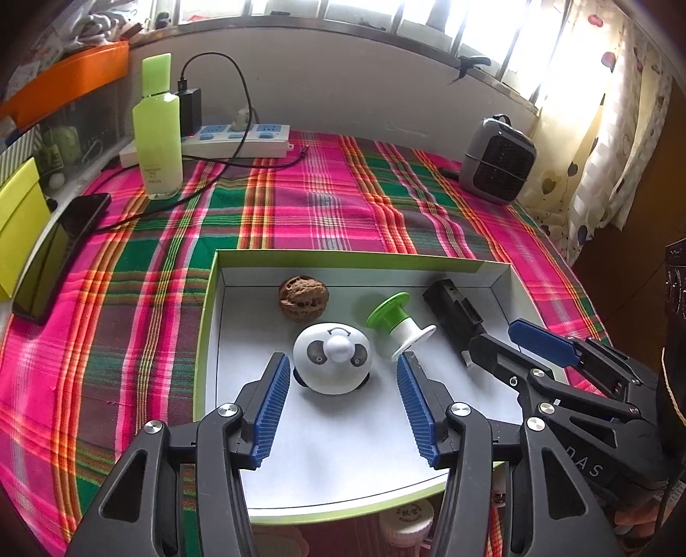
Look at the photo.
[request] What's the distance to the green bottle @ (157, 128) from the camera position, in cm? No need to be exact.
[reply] roughly 16 cm
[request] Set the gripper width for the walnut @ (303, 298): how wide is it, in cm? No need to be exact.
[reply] roughly 3 cm
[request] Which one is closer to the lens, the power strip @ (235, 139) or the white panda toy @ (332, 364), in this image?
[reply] the white panda toy
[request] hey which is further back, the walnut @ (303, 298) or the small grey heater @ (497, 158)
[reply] the small grey heater
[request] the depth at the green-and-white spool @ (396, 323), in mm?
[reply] roughly 154 mm
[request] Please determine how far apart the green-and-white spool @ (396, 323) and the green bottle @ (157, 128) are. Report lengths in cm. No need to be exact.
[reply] roughly 26 cm
